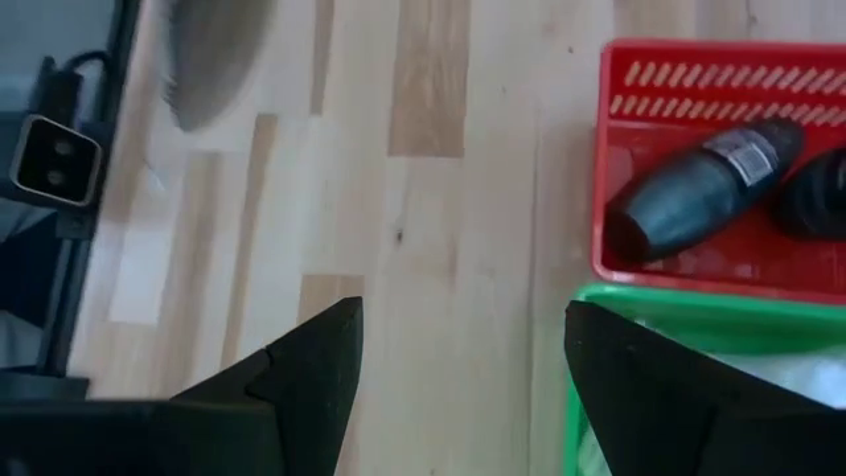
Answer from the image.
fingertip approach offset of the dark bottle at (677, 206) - 92 millimeters
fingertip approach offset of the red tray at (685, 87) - 133 millimeters
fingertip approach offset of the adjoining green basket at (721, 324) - 71 millimeters
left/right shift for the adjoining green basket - 123 millimeters right
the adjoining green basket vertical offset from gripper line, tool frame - 47 millimeters down
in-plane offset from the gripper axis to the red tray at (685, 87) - 122 millimeters right; 52 millimeters up
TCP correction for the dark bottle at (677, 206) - 105 millimeters right, 1 millimeter up
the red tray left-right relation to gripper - Right
